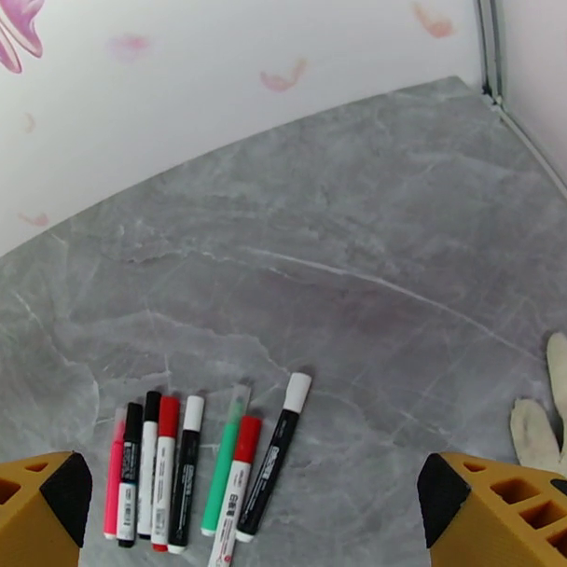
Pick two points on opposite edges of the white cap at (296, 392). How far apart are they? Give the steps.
True size ≈ 3.2 cm
Endpoints: (290, 411), (303, 373)
Size in the image = √((303 - 290)² + (411 - 373)²) = 40 px
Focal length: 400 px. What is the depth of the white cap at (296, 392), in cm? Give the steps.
Depth = focal length · true size / size in the image = 400 · 3.2 / 40 = 32.0 cm
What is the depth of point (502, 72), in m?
0.395
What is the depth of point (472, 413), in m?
0.250
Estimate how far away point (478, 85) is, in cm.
46.0
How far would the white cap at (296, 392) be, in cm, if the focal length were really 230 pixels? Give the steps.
Depth = focal length · true size / size in the image = 230 · 3.2 / 40 = 18.4 cm
